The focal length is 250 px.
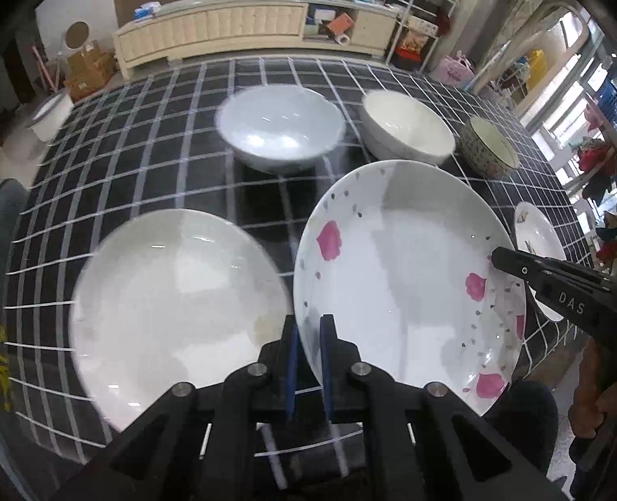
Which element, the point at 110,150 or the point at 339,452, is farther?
the point at 110,150

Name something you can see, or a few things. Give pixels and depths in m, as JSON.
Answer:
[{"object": "black checked table", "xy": [143, 147], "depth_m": 0.228}, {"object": "bluish bowl", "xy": [280, 127], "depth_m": 0.235}, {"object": "plain white plate", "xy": [175, 308], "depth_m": 0.166}]

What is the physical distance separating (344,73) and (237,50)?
4.201 feet

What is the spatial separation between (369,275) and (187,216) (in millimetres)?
137

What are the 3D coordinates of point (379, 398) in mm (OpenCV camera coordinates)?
(21, 43, 61)

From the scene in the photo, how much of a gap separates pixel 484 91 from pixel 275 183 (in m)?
2.174

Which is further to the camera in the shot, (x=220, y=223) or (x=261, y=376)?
(x=220, y=223)

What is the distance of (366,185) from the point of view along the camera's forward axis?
155mm

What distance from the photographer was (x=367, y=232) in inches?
6.34

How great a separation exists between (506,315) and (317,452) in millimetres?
184

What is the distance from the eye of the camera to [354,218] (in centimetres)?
15.8

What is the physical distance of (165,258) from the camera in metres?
0.169

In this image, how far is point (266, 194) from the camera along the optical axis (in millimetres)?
223

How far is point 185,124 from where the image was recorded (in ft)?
0.814

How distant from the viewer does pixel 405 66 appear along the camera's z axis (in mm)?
1283

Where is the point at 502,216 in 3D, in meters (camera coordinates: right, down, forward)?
(0.281, -0.051, 0.274)

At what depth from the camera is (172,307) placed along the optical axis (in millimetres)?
165

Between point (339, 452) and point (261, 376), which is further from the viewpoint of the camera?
point (339, 452)
